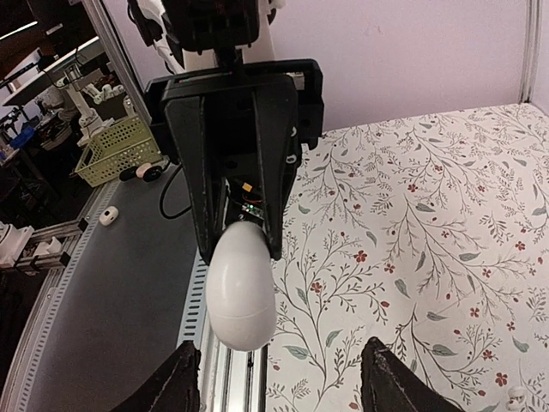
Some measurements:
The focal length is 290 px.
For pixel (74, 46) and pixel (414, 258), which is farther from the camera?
pixel (74, 46)
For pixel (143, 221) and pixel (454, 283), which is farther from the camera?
pixel (143, 221)
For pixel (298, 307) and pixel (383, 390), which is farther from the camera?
pixel (298, 307)
